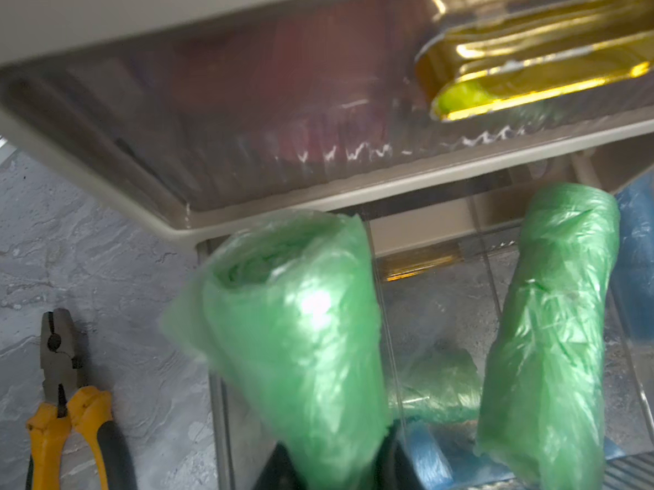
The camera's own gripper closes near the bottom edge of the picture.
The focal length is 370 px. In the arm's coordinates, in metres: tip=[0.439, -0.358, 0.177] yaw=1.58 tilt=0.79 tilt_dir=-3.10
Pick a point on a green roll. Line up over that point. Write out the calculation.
Green roll: pixel (542, 425)
Where the gripper would land: (340, 459)
Gap right in the image ≈ 0.068 m
Gap up in the image ≈ 0.004 m
Image right, in the arm's axes = (cos(yaw), sin(yaw)) = (cos(1.58), sin(1.58)) = (-0.009, 1.000)
Image up, in the arm's axes = (-sin(yaw), cos(yaw)) = (-1.000, -0.009)
Move = gap right * image right + gap up * image up = 0.068 * (-0.009, 1.000) + 0.004 * (-1.000, -0.009) = (-0.005, 0.068) m
Target = tip + move = (0.439, -0.358) + (-0.005, 0.068) = (0.434, -0.290) m
Length of the move = sqrt((-0.005)^2 + 0.068^2) = 0.068 m
Lined up already (within 0.02 m)? 0.068 >= 0.02, so no
